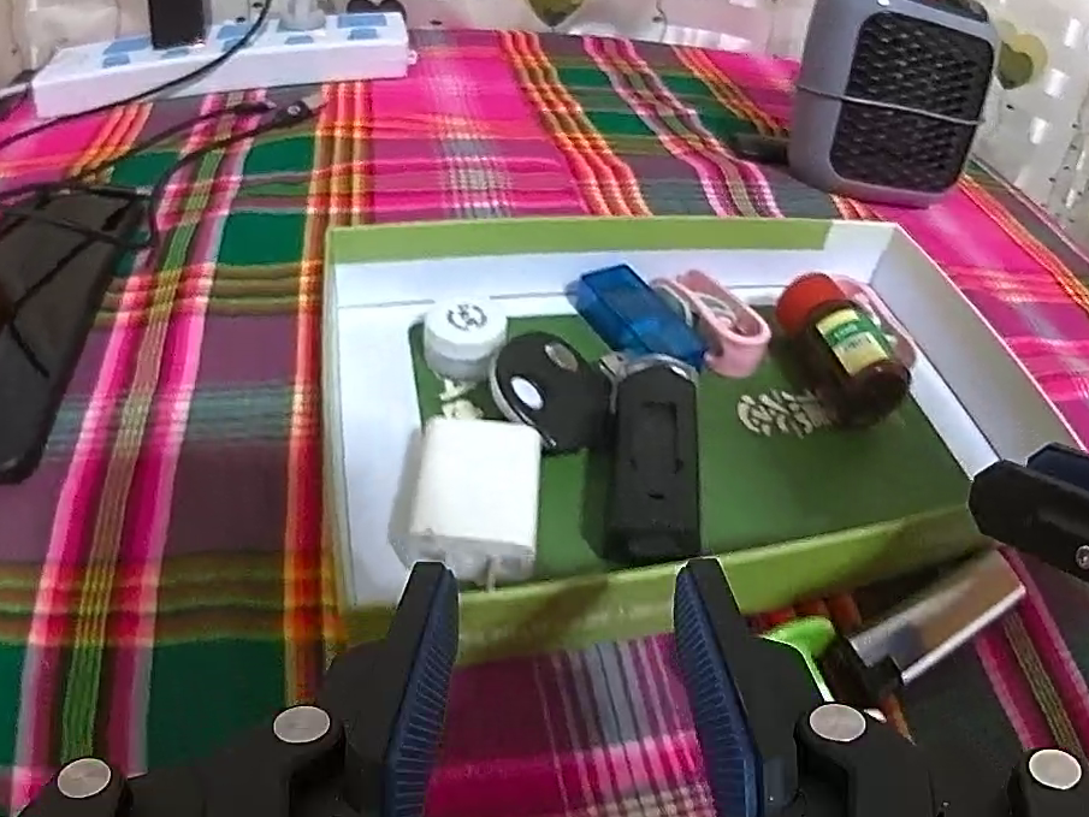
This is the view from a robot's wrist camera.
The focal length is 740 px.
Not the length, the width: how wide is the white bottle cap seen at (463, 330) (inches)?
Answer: I'd put it at 1.0 in.
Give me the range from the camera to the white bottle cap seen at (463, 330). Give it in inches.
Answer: It's 9.3 in away.
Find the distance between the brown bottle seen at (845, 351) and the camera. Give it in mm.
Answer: Somewhere near 239 mm.
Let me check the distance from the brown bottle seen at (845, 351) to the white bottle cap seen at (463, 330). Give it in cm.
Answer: Estimated: 12.8 cm.
